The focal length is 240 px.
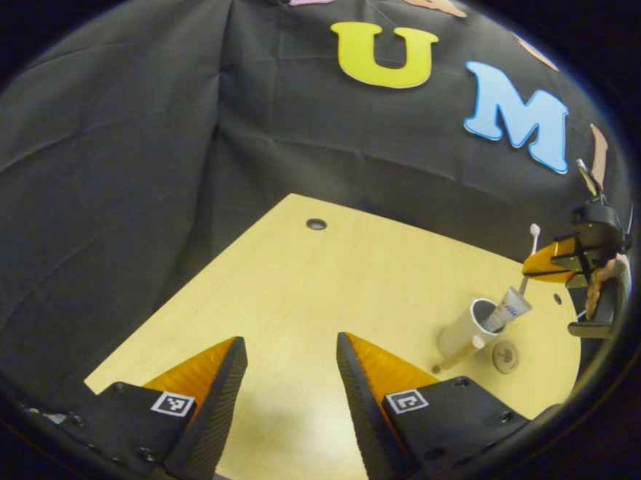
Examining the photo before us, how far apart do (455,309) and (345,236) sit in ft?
1.154

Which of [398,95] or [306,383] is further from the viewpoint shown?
[398,95]

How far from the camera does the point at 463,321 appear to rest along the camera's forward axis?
309 mm

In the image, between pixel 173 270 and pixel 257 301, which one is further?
pixel 173 270

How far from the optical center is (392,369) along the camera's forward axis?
98mm

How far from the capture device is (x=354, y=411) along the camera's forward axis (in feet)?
0.269

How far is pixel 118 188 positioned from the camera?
17.88 inches

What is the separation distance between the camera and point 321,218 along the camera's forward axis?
67.0cm

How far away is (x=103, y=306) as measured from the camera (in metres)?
0.467

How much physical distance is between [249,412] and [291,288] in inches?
10.40

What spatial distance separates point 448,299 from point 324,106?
0.734 m

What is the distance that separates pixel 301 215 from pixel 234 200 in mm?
452

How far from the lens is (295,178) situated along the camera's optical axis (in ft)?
2.772

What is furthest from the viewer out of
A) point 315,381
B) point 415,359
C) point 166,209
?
point 166,209

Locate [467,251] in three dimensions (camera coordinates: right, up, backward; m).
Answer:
(0.494, -0.041, -0.655)

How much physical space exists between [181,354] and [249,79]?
98.2 cm

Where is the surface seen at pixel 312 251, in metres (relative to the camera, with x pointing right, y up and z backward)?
(-0.018, -0.031, -0.529)

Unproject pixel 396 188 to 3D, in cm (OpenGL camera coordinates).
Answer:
(25.8, 19.2, -72.5)

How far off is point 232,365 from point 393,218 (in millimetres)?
768

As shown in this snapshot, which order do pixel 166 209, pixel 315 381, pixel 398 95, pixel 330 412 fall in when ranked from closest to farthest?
pixel 330 412 → pixel 315 381 → pixel 398 95 → pixel 166 209

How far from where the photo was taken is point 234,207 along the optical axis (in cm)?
97.7

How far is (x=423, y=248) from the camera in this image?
62.0 cm
